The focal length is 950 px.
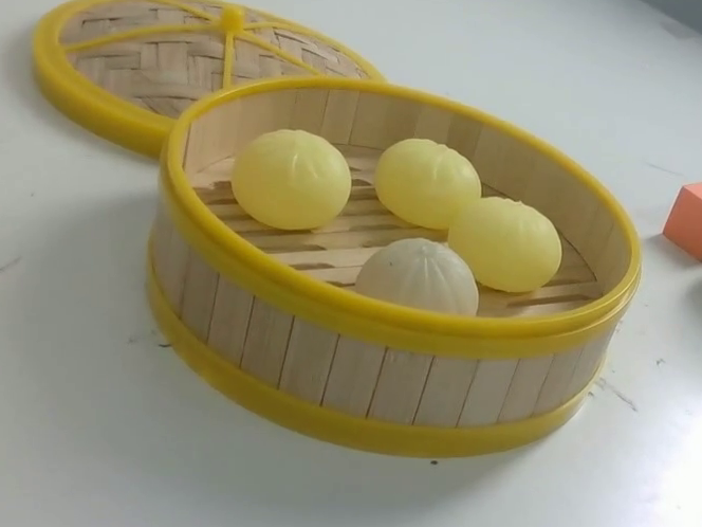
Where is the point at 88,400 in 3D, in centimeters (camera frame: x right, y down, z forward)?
(-9.9, 5.2, 37.4)

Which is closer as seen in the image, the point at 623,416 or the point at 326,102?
the point at 623,416

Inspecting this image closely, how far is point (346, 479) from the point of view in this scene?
0.367 metres

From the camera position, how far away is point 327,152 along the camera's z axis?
1.489 ft

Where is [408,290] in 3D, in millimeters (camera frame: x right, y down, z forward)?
(23, 11, 384)

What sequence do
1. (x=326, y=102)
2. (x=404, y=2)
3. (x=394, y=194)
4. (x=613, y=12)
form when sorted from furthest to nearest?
1. (x=613, y=12)
2. (x=404, y=2)
3. (x=326, y=102)
4. (x=394, y=194)

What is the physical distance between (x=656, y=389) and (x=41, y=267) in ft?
0.958

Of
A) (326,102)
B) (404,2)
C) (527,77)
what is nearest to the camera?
(326,102)

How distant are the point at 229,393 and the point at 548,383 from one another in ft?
0.425

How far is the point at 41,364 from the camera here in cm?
38.5

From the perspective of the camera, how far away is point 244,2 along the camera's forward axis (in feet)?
2.538

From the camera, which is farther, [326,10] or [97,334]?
[326,10]

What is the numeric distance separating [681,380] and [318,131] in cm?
23.4

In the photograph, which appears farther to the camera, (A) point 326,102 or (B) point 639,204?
(B) point 639,204

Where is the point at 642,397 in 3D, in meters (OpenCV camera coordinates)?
(0.141, 0.065, 0.451)

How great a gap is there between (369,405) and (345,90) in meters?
0.211

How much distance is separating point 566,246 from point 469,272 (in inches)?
4.40

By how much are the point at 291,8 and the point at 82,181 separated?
0.346 m

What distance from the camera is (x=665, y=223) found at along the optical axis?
23.80 inches

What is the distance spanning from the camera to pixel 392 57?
2.481 feet

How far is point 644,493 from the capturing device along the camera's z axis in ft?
1.292

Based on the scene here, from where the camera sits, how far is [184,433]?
1.216 feet

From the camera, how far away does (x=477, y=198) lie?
48.2 centimetres
